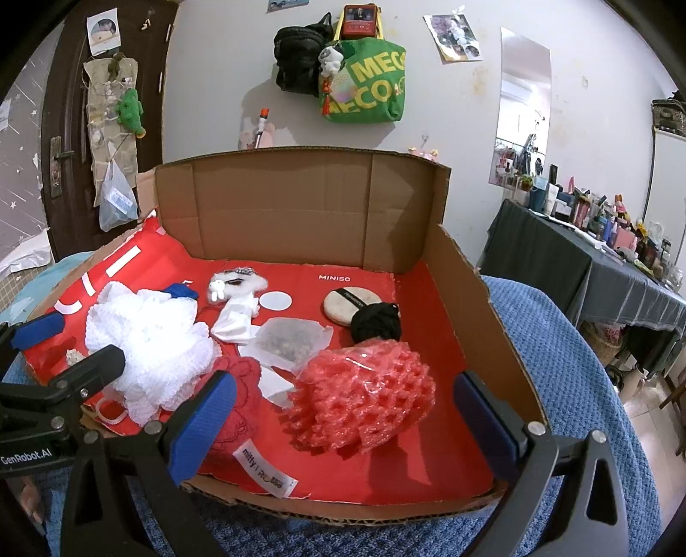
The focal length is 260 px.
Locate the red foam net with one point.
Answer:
(365, 399)

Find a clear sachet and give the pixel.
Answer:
(292, 339)

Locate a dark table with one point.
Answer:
[600,274]

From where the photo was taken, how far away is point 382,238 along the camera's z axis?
0.285m

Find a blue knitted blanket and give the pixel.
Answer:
(579,364)

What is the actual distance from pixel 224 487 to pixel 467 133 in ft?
4.250

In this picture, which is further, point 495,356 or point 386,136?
point 386,136

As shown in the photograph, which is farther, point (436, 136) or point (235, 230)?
point (436, 136)

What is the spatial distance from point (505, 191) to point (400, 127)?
0.580 m

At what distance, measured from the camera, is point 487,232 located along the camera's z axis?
3.727ft

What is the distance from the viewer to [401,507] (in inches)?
3.61

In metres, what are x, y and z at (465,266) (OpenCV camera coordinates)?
(0.087, -0.022, 0.171)

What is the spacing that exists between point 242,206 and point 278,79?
96.6 centimetres

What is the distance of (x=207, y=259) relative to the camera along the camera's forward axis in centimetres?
31.7

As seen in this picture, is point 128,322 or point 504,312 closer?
point 128,322

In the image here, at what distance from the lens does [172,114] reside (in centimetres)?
95.6

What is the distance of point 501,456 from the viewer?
0.197 feet

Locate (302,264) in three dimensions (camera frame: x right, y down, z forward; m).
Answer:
(-0.050, -0.040, 0.312)

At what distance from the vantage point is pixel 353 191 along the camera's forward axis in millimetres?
262

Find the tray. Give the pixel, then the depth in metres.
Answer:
(493, 343), 0.124 metres

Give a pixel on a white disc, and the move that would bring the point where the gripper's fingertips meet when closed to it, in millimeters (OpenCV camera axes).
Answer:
(277,301), offset (-65, -33, 120)

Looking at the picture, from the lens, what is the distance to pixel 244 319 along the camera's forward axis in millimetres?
192

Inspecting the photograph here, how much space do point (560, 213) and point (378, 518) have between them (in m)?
1.330
